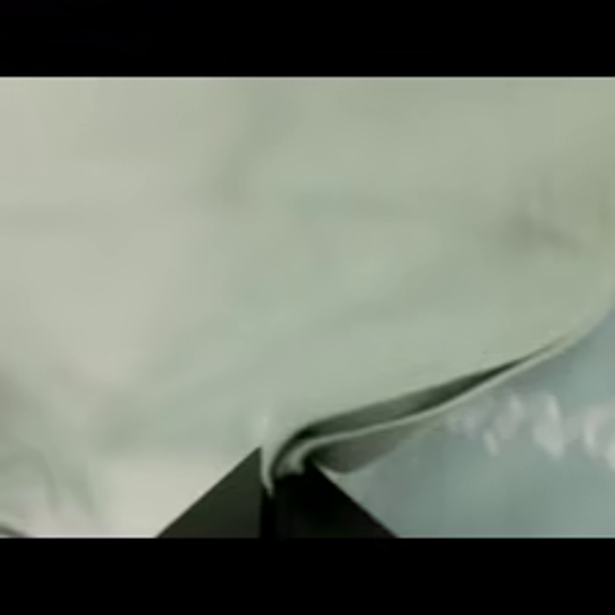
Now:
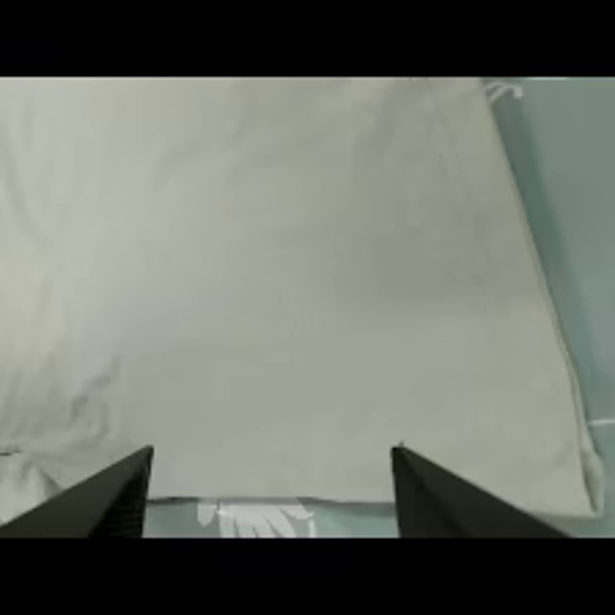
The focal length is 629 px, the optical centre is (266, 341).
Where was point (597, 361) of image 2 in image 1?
out of view
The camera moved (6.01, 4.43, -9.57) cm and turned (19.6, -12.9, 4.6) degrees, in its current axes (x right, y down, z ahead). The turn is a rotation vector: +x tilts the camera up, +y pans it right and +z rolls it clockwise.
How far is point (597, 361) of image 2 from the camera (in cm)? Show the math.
In image 1: out of view, so can't triangulate
Depth ≈ 21.6 cm
